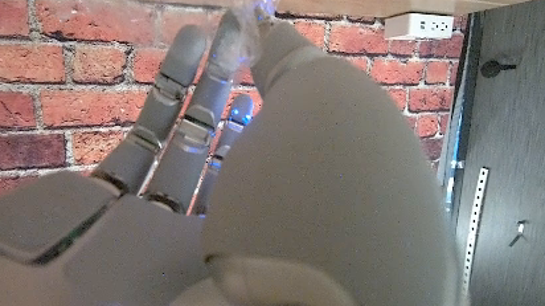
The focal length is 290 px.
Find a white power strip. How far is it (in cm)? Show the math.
Pixel: (412, 25)
Edge pixels: (385, 26), (451, 26)
Apparent size = 451 - 385 = 66 px
Physical size ≈ 14.9 cm
Depth = focal length * physical size / apparent size = 290 * 14.9 / 66 = 65.5 cm
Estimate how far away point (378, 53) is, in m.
0.748
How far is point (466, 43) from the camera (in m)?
1.737
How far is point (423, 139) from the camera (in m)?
0.869
